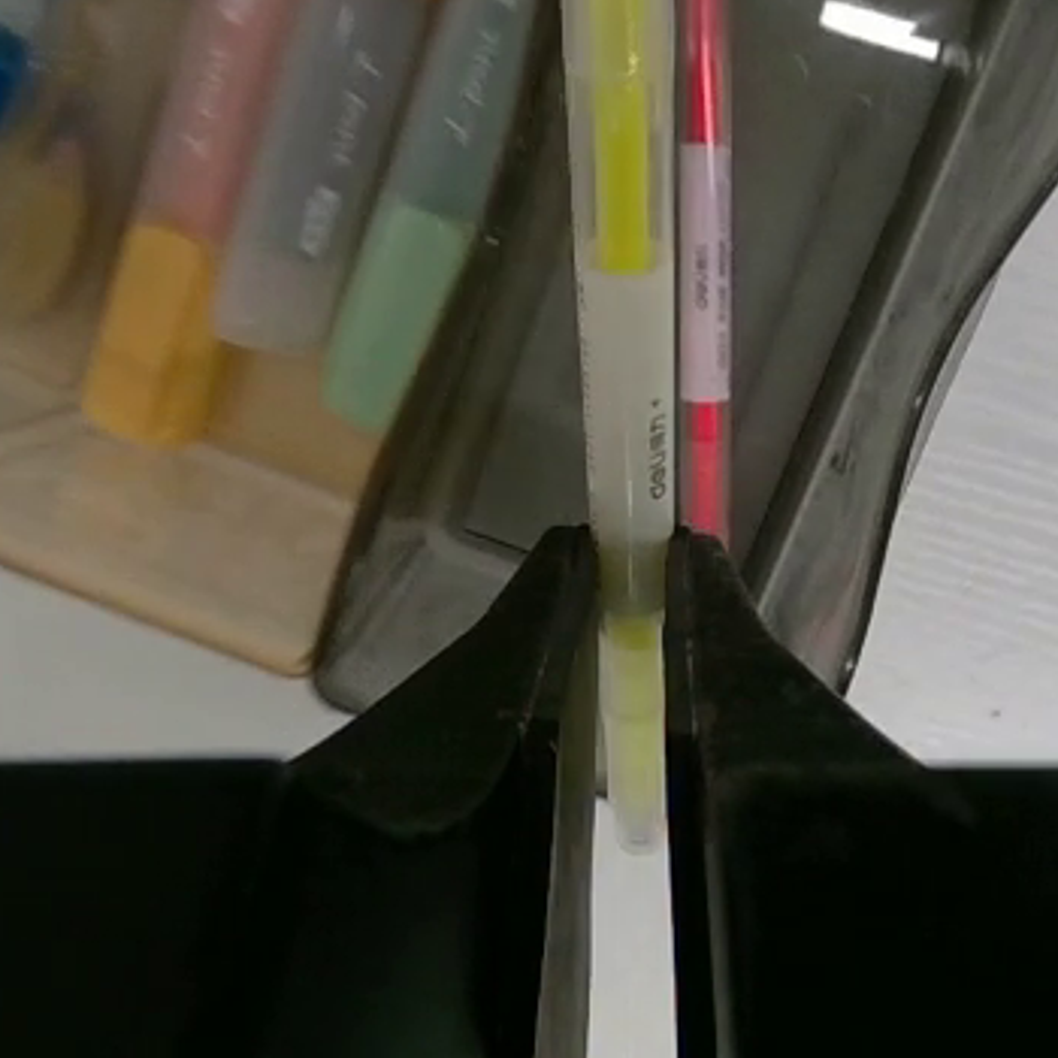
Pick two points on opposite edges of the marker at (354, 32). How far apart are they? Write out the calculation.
Real span ≈ 2.0 cm
Opposite edges: (303, 16), (416, 51)
Apparent span = √((416 - 303)² + (51 - 16)²) = 118 px
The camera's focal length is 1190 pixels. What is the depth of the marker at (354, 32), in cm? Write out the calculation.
Distance = focal length × real span / apparent span = 1190 × 2.0 / 118 = 20.2 cm
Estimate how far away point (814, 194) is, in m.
0.228
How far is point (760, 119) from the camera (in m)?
0.226
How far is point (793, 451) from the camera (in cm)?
23.9
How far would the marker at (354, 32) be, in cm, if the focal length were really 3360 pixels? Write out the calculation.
Distance = focal length × real span / apparent span = 3360 × 2.0 / 118 = 56.9 cm
